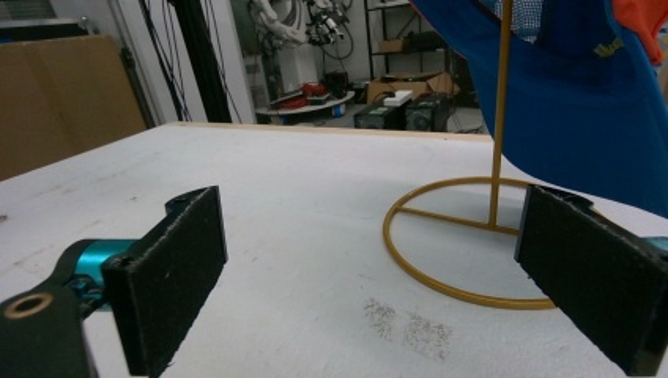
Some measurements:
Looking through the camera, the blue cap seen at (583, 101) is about 190 millimetres away.
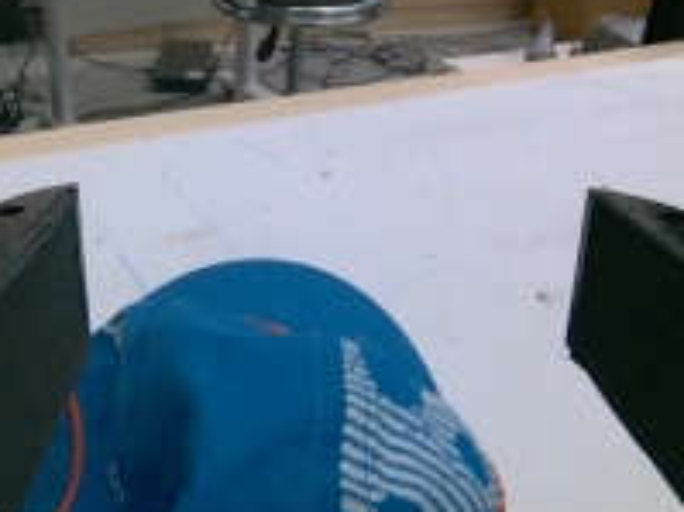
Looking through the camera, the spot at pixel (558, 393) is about 316 millimetres away.
